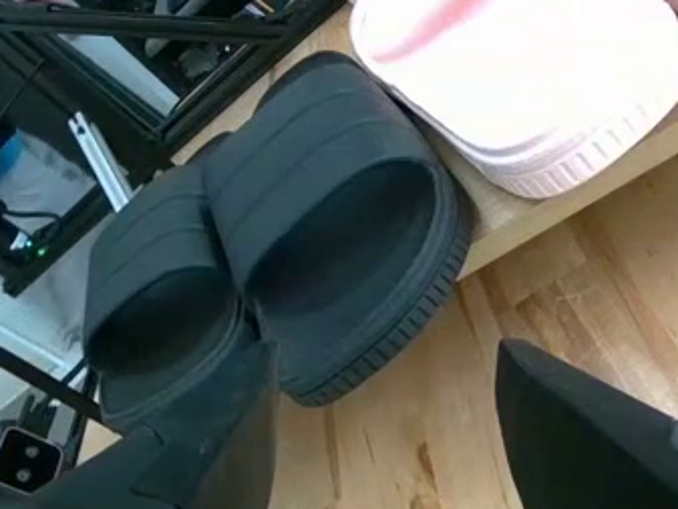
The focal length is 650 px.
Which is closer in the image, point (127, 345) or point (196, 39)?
point (127, 345)

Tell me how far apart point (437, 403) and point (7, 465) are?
0.303 metres

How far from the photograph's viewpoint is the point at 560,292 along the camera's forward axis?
0.262 meters

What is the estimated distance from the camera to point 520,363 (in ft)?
0.309

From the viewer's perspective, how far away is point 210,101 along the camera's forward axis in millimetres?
743

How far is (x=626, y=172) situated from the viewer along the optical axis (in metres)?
0.214

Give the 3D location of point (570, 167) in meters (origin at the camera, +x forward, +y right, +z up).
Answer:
(0.207, 0.073, 0.027)

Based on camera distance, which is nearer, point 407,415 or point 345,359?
point 345,359

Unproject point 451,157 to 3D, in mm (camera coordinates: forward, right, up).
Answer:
(267, 46, 39)

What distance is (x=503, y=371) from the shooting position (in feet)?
0.334

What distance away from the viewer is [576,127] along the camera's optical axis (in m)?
0.199

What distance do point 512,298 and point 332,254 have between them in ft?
0.281

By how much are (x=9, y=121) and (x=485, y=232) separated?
2.484 ft

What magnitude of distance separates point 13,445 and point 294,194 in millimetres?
305

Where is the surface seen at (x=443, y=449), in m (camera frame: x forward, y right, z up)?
(0.254, 0.041, -0.076)

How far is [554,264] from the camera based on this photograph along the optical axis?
27.4 centimetres

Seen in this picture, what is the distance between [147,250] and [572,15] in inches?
7.79

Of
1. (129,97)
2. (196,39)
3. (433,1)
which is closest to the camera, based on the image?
(433,1)

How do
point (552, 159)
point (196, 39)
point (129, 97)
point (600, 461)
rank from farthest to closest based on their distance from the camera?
point (129, 97) > point (196, 39) > point (552, 159) > point (600, 461)

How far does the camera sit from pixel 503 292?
0.283 meters

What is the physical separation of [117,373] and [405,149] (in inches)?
6.56

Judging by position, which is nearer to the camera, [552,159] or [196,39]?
[552,159]

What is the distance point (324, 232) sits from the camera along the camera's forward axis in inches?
9.62
